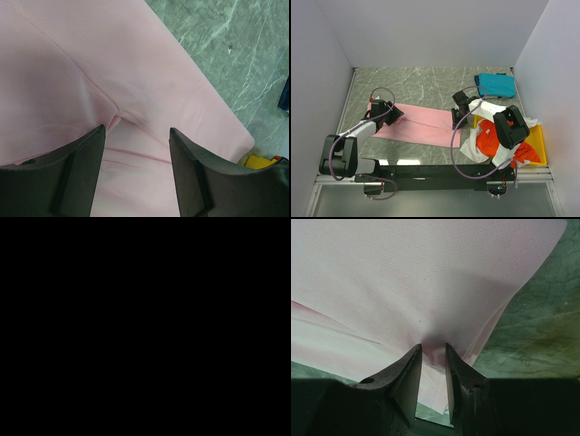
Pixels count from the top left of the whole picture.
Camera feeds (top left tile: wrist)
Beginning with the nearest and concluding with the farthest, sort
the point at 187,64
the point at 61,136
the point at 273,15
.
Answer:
1. the point at 61,136
2. the point at 187,64
3. the point at 273,15

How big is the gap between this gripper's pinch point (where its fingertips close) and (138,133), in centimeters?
6.0

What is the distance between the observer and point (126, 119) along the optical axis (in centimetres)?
19.1

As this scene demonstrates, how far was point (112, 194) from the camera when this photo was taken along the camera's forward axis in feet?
0.694

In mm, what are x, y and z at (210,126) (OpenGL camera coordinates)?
(115, -29, -303)

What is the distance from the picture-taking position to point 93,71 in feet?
0.508

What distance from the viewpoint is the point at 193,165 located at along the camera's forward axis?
0.078 m

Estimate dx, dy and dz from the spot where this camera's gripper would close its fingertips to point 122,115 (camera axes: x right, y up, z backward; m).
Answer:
(-0.016, 0.011, -0.034)

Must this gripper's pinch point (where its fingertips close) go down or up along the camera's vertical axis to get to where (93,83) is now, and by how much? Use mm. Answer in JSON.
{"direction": "up", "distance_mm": 41}

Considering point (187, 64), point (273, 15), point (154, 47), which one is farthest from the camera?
point (273, 15)

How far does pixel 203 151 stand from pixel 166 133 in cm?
14.4

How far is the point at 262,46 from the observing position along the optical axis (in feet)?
1.111

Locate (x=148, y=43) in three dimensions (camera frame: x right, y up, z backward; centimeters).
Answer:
(0.5, 6.8, -18.2)

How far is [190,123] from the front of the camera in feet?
0.865

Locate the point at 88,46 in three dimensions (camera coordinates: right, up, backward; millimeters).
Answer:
(-46, 53, -147)

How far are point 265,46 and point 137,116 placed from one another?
32.2 cm

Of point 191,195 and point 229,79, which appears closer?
point 191,195

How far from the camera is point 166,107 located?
225mm

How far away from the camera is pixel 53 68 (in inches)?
5.33

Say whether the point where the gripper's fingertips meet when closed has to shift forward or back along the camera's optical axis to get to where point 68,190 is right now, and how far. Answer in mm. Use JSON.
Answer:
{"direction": "back", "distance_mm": 69}

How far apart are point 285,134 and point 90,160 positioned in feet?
2.579

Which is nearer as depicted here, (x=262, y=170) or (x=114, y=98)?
(x=262, y=170)

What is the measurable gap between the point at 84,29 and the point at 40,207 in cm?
12.8

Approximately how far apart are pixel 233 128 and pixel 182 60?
22.1 cm

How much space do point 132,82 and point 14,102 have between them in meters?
0.102

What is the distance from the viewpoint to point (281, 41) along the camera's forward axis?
38.8cm

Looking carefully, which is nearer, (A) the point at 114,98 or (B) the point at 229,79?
(A) the point at 114,98
